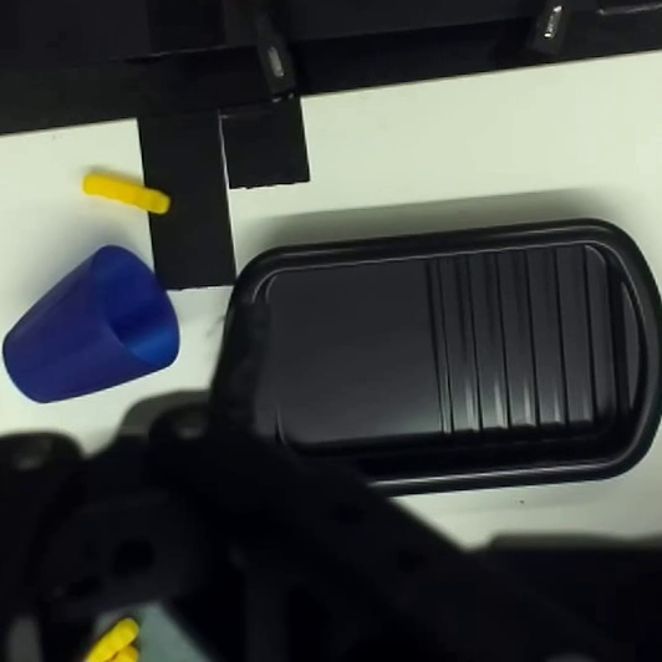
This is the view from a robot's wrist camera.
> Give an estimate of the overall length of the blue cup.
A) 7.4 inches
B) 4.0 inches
B)
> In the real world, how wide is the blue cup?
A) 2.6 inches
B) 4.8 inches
A)
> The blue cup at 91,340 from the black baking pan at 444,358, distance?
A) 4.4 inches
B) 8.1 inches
B)
